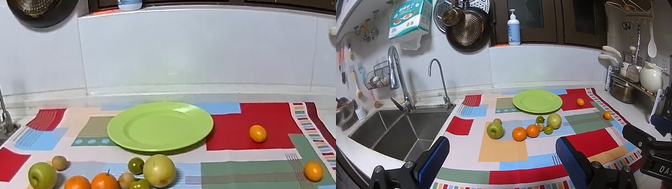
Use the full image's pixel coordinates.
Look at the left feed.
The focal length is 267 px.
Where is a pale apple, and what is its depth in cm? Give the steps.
Position in the image: (159, 170)
Edges: (159, 154), (159, 188)
Span in the image = 188 - 154 = 34 px
Actual span ~ 5.0 cm
Distance = focal length * actual span / span in the image = 267 * 5.0 / 34 = 39.3 cm
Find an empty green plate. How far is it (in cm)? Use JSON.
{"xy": [160, 126], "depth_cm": 57.0}
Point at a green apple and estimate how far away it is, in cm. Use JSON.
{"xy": [43, 177], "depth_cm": 36.9}
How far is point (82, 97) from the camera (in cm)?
65.7
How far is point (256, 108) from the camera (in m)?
0.62
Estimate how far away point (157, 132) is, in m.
0.55
